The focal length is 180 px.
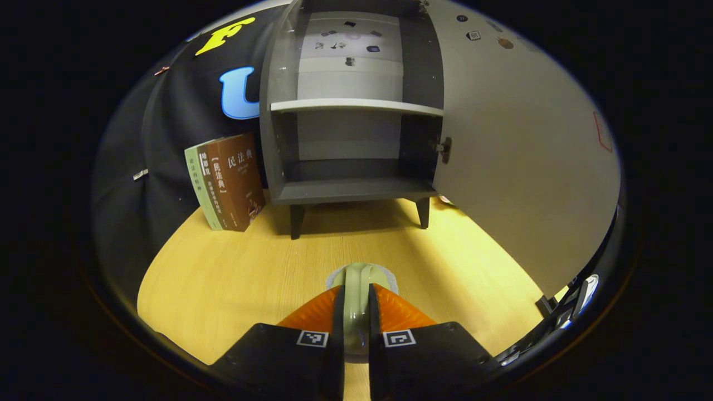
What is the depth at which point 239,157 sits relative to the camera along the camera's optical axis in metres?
0.379

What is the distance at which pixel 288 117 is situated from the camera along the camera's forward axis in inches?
15.00

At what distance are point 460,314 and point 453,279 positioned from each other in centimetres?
8.9

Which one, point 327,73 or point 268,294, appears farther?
point 327,73

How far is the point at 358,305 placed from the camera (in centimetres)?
10.4

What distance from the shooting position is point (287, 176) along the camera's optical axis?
15.68 inches

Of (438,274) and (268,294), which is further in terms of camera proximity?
(438,274)

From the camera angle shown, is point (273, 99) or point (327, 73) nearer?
point (273, 99)

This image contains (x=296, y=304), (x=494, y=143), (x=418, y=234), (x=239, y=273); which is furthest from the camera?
(x=418, y=234)

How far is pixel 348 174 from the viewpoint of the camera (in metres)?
0.436

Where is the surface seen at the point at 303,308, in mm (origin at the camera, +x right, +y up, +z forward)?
(-33, -77, 93)

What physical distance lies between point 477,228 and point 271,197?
1.772 ft

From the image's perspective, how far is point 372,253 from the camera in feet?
1.187

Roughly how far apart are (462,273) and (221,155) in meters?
0.599

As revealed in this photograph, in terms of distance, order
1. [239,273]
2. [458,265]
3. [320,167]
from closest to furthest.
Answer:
[239,273] → [458,265] → [320,167]

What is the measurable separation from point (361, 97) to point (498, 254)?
0.666 m

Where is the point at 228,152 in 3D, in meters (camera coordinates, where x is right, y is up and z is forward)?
(-0.302, 0.135, 0.330)

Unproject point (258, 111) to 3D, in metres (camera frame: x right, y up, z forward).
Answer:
(-0.377, 0.403, 0.531)

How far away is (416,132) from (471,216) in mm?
313

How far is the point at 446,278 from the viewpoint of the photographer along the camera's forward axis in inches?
11.43

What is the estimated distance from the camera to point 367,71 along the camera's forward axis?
17.29 inches

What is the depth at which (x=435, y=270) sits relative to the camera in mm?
310

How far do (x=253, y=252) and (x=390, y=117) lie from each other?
59.4 cm
